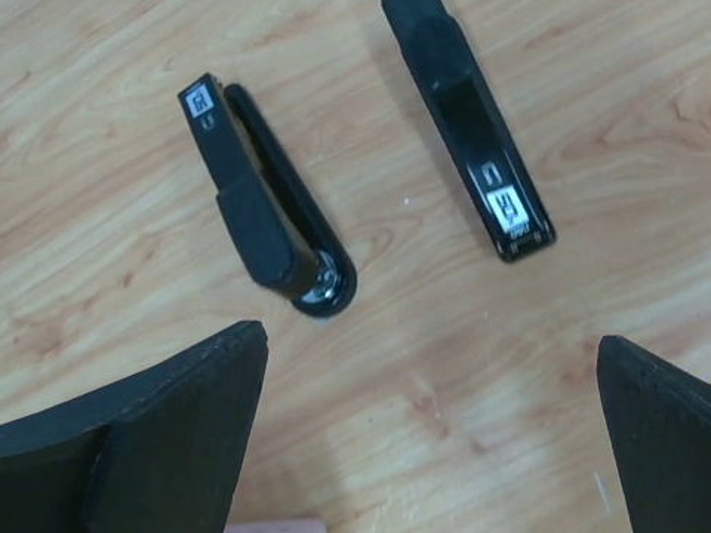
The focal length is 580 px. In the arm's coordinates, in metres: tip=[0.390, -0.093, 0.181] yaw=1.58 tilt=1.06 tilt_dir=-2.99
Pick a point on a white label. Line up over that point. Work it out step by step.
White label: pixel (505, 205)
Going straight down, the gripper lands at: (508, 357)
Offset right in the picture ≈ 0.004 m
Offset up in the picture ≈ 0.072 m
Picture right, in the arm's axes = (cos(yaw), sin(yaw)) = (cos(1.58), sin(1.58)) = (-0.009, 1.000)
Picture up, in the arm's axes = (-sin(yaw), cos(yaw)) = (-1.000, -0.009)
Move = offset right · picture right + offset up · picture up = 0.004 · (-0.009, 1.000) + 0.072 · (-1.000, -0.009) = (-0.072, 0.003) m
Target = tip + move = (0.390, -0.093) + (-0.072, 0.003) = (0.318, -0.090) m
Length of the move = √((-0.072)² + 0.003²) = 0.072 m
Lined up before the move (within 0.02 m)? 0.072 ≥ 0.02, so no
